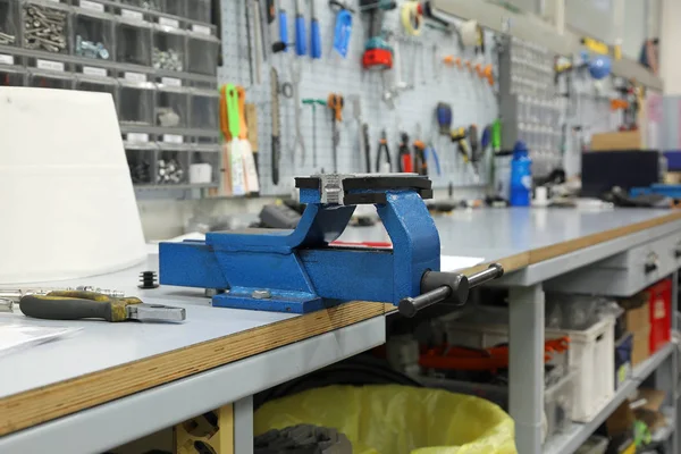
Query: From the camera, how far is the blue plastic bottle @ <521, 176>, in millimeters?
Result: 4428 millimeters
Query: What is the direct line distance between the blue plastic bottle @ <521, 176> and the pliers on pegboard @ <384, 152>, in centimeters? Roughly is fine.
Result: 76 centimeters
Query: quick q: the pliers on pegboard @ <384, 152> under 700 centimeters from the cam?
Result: yes
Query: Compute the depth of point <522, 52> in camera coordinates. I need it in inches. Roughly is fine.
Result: 191 inches
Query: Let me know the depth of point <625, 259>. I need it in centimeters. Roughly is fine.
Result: 322 centimeters
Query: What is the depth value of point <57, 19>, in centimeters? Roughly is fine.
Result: 278 centimeters
